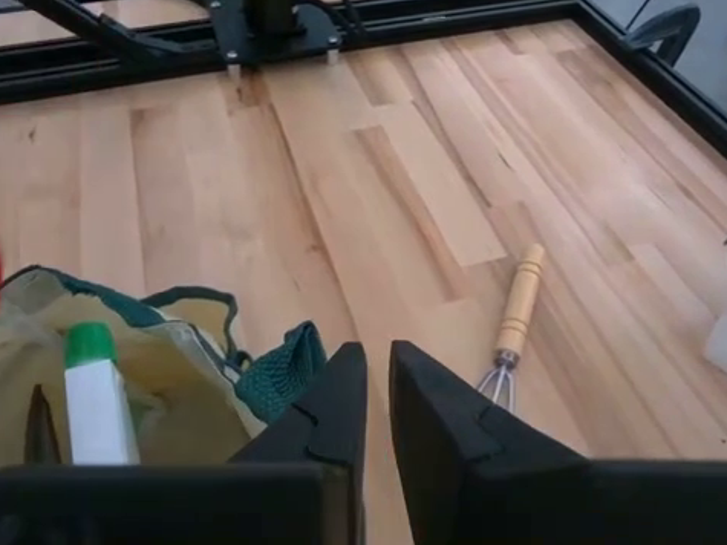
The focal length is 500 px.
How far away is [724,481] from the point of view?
0.04m

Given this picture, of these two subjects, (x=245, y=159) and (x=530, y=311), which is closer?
(x=530, y=311)

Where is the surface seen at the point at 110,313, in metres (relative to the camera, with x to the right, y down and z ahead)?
(-0.092, 0.015, 0.174)

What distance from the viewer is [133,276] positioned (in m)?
0.36

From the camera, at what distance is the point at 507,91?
526 mm

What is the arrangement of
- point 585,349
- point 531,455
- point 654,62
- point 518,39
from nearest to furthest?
point 531,455 → point 585,349 → point 654,62 → point 518,39

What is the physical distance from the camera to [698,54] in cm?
225.1

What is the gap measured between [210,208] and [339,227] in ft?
0.35

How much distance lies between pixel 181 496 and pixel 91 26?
535 mm

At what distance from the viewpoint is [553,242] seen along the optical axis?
0.41 m

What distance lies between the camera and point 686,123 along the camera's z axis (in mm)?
512

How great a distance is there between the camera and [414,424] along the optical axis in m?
0.09

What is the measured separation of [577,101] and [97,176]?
1.544 ft

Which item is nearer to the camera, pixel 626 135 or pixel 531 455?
pixel 531 455

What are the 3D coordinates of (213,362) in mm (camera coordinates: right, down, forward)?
(-54, 32, 175)

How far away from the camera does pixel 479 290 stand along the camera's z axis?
37.5cm

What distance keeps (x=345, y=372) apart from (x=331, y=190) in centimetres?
35.2

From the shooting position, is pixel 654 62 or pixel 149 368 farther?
pixel 654 62

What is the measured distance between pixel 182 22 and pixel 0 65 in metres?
0.19

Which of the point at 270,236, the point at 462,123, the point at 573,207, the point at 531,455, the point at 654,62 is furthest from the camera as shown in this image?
the point at 654,62

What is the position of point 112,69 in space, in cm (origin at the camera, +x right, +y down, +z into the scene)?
(-25.2, -20.3, 48.1)

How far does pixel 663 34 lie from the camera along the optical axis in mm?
560

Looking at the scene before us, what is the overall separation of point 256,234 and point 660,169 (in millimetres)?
370
